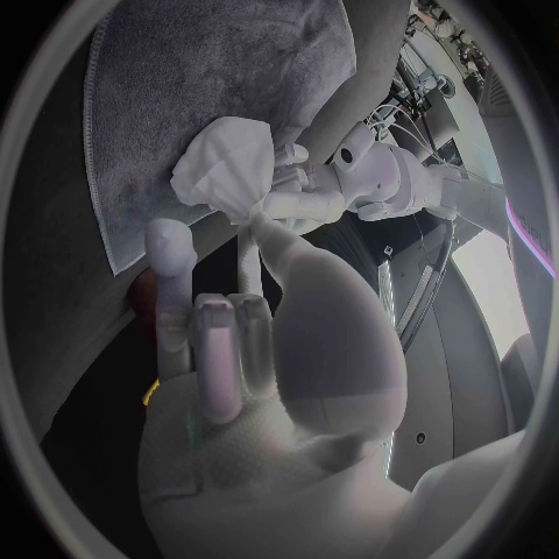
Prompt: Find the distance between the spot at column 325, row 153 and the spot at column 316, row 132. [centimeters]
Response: 24.3

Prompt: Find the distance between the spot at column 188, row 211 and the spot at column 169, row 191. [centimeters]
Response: 5.5

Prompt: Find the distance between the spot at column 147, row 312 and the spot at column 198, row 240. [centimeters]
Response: 15.6

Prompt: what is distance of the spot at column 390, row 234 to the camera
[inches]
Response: 85.8

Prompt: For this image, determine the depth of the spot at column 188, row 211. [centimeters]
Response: 19.2

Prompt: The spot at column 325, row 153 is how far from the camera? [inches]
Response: 19.6

